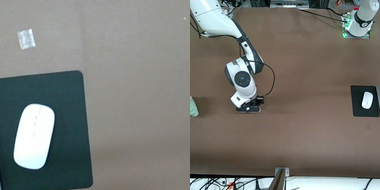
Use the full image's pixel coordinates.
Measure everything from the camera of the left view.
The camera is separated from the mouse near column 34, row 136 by 55.4 cm.
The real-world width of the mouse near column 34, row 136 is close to 5.8 cm.
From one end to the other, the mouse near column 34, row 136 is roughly 11.3 cm.
